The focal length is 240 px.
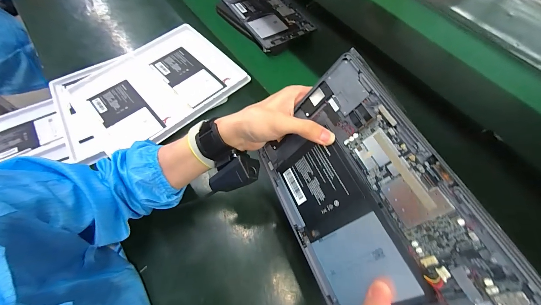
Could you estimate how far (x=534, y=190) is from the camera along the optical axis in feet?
1.60

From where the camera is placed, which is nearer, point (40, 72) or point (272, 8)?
point (272, 8)

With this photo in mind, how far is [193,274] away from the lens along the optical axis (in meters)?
0.40

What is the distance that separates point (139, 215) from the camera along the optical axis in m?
0.38

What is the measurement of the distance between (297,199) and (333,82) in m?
0.14

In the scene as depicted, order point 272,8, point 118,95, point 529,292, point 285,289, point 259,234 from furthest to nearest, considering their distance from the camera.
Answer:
point 272,8 > point 118,95 > point 259,234 > point 285,289 > point 529,292

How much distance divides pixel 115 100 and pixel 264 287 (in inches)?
18.80

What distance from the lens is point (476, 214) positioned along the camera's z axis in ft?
0.55

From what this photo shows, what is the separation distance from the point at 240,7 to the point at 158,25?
0.24m

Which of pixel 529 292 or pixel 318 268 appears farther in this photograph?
pixel 318 268

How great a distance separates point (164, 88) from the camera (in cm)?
53.0

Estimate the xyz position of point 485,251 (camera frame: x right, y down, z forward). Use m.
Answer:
(0.148, 0.069, 0.166)

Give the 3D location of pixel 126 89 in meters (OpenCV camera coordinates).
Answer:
(-0.316, -0.139, 0.528)

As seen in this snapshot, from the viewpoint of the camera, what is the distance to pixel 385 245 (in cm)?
21.3

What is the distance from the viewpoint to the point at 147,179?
0.33 meters

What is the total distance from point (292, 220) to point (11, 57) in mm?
1194

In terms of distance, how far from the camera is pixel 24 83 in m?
0.96

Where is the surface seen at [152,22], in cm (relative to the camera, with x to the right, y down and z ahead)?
(-33.6, -37.0, 68.4)

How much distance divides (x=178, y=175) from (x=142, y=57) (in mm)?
384

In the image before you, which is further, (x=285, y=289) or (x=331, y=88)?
(x=285, y=289)

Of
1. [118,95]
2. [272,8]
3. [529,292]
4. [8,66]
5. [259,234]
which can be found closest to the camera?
[529,292]

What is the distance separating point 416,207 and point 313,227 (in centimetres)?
10.6

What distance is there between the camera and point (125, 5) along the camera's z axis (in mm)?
720
